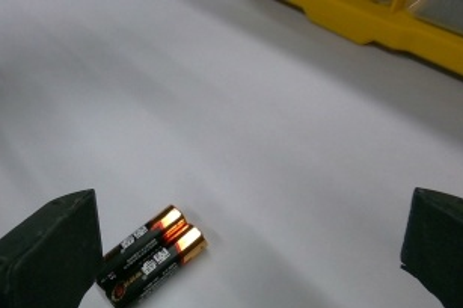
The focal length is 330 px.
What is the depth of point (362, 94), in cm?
21.3
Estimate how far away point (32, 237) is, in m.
0.068
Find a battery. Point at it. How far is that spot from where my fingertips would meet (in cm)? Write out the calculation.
Where the fingertips would meet: pixel (247, 200), depth: about 11.2 cm
Battery: pixel (137, 283), depth: about 14.7 cm
Forward = object depth - fingertip depth = 14.7 - 11.2 = 3.5 cm
Right of the fingertips: about -4.6 cm
Down from the fingertips: about 3.9 cm
Total distance = sqrt(forward^2 + right^2 + down^2) = sqrt(3.5^2 + (-4.6)^2 + 3.9^2) = 7.0 cm
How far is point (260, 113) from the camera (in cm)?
21.0
